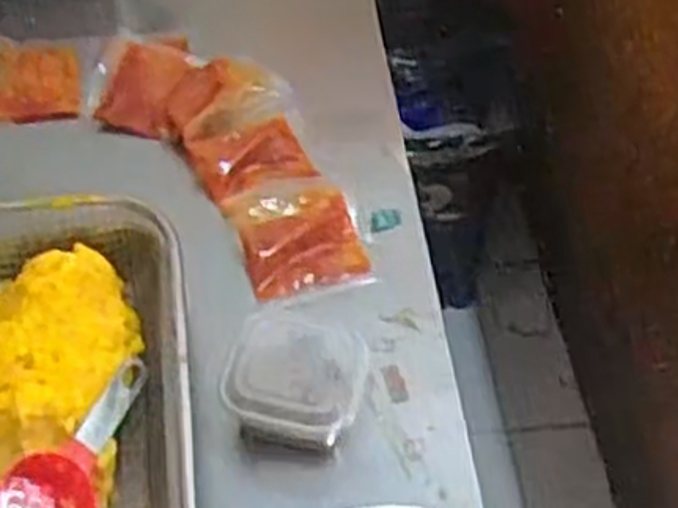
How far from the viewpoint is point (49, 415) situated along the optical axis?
0.59m

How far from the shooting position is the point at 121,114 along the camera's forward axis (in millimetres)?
777

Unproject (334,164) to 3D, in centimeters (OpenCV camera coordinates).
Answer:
(-0.3, -6.2, 79.2)

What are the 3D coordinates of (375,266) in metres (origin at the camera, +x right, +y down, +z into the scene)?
(0.022, 0.008, 0.718)

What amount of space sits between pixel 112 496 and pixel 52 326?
0.10 m

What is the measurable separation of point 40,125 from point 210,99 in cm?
12.1

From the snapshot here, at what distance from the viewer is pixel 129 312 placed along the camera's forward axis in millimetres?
650

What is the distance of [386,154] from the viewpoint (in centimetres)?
81.1

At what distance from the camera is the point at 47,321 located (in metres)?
0.62

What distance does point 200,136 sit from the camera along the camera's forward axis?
773 mm

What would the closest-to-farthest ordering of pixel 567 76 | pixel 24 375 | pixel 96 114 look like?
pixel 24 375
pixel 96 114
pixel 567 76

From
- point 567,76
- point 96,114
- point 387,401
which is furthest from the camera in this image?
point 567,76

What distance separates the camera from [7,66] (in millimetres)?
775

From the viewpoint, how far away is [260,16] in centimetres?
93.1

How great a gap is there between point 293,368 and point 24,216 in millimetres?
186

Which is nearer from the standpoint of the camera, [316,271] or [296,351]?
[296,351]

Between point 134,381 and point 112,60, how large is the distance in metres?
0.27

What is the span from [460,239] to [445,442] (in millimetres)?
165

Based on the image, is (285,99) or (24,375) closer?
(24,375)

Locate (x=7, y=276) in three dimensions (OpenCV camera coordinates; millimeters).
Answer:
(-200, 13, 676)

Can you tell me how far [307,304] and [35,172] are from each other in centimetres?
24.7

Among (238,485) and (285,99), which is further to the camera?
(285,99)

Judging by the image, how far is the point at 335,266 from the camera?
71.5 cm
